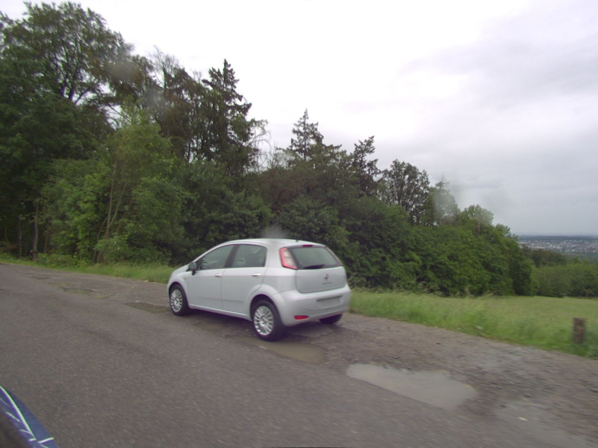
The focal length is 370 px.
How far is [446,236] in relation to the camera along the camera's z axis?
72.5 meters

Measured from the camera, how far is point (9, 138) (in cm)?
3273

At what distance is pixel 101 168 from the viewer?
27029 millimetres

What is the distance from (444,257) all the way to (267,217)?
1457 inches

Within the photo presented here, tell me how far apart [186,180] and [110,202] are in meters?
6.58

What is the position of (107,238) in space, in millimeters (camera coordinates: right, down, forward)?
(-11707, 869, 23314)

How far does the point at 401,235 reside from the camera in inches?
2206

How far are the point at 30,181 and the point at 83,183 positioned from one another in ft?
25.5

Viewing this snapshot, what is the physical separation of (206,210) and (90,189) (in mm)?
10378

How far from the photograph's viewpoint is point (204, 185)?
112 feet

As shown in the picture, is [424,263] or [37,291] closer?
[37,291]

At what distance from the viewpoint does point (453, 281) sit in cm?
6261

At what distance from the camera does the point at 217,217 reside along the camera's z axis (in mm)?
33367

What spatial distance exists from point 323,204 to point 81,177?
2640cm

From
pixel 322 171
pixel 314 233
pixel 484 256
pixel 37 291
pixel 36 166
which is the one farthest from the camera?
pixel 484 256

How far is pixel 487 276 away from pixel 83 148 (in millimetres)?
69929

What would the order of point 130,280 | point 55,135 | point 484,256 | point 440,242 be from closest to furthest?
point 130,280 < point 55,135 < point 440,242 < point 484,256

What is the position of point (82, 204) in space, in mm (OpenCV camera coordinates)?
(-13364, -1215, 23588)

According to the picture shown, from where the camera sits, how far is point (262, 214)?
36763 mm

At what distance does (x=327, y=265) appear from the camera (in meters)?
5.87

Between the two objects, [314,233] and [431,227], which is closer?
[314,233]

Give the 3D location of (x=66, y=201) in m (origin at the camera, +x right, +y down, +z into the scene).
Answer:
(-15.03, -1.45, 24.69)

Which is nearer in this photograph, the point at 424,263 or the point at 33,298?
the point at 33,298
